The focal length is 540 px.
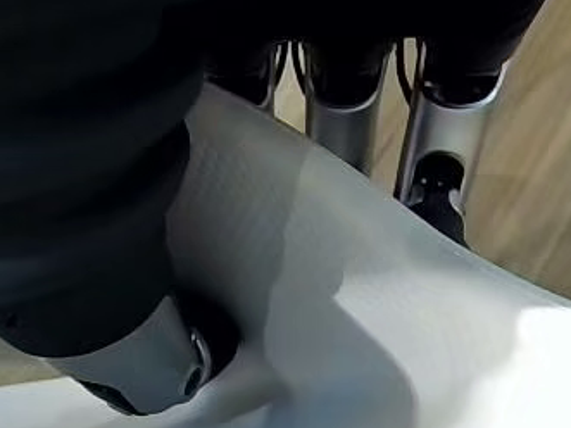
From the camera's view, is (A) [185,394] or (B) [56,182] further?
(A) [185,394]

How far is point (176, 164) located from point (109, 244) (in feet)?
0.04

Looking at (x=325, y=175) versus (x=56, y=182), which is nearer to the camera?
(x=56, y=182)

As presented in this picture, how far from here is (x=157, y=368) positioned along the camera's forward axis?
0.09 metres

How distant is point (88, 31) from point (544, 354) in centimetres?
9.6

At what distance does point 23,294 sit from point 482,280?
0.08 metres

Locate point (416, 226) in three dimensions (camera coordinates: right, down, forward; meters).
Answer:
(0.026, 0.003, 0.107)

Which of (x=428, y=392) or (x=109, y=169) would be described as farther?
(x=428, y=392)

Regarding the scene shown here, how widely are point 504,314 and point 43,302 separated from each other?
0.276 feet

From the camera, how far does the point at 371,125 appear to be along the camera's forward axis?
0.450 feet

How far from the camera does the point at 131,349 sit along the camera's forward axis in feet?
0.28

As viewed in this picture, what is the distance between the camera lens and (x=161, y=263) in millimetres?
79

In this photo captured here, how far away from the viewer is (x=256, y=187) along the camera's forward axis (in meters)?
0.10

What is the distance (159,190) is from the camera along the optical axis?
70 mm

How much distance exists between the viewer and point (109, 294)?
2.93 inches

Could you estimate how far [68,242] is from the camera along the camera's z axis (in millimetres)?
64

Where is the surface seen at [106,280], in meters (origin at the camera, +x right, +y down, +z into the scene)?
(-0.024, 0.009, 0.072)

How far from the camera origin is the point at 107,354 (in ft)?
0.27

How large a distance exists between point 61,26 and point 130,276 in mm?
34

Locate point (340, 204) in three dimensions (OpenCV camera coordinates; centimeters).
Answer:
(1.0, -0.2, 10.1)

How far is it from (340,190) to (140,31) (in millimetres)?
52
